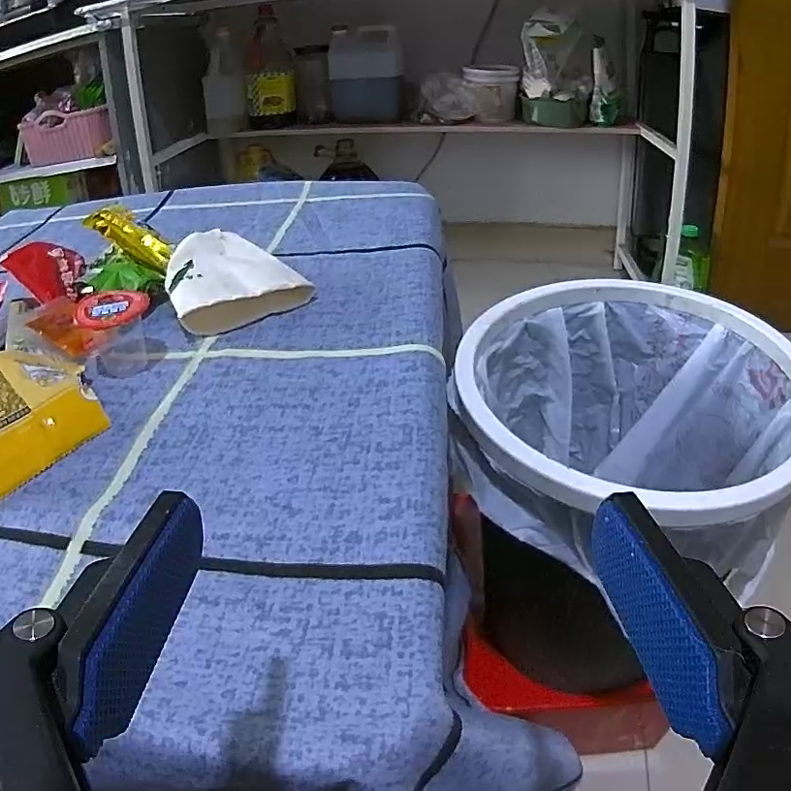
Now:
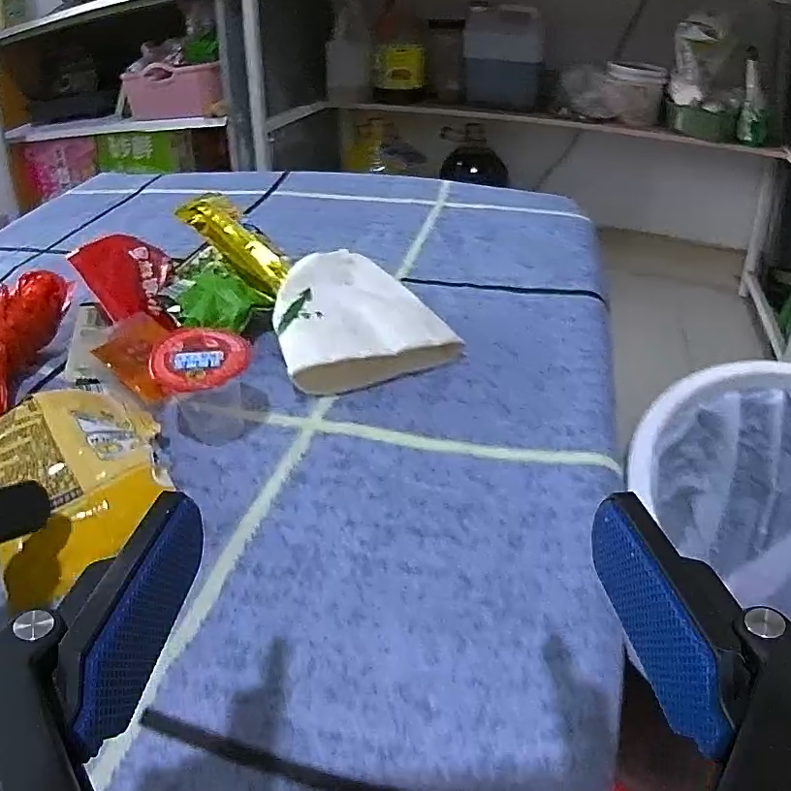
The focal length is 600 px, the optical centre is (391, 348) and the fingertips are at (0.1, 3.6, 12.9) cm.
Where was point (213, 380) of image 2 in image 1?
[121, 319]
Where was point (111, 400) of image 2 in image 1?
[45, 357]
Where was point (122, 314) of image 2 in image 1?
[47, 298]
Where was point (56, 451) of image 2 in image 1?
[7, 384]
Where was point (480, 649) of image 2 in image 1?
[328, 469]
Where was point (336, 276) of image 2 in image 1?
[212, 249]
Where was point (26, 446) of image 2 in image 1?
out of view
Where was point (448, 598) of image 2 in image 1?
[303, 442]
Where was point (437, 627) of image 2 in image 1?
[295, 459]
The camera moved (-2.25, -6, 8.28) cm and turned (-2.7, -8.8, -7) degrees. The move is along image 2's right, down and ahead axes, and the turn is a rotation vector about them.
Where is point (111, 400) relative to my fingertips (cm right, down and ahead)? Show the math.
Match in image 1: (45, 357)
Lens distortion: too large to triangulate
Depth by eye ≈ 26.8 cm
Right of the camera ≈ -13.6 cm
Down from the camera ≈ 2.5 cm
From the fingertips = (right, down, depth) - fingertips = (-13.6, 2.5, 26.8) - (0.1, 3.6, 12.9) = (-13.7, -1.1, 13.9) cm
Would closing now pinch that exact spot? no
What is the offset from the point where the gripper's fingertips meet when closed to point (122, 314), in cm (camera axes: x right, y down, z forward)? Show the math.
Match in image 1: (47, 298)
Lens distortion: too large to triangulate
Depth by eye ≈ 31.8 cm
Right of the camera ≈ -15.4 cm
Down from the camera ≈ -1.9 cm
From the fingertips = (right, down, depth) - fingertips = (-15.4, -1.9, 31.8) - (0.1, 3.6, 12.9) = (-15.5, -5.5, 18.9) cm
Would closing now pinch that exact spot? no
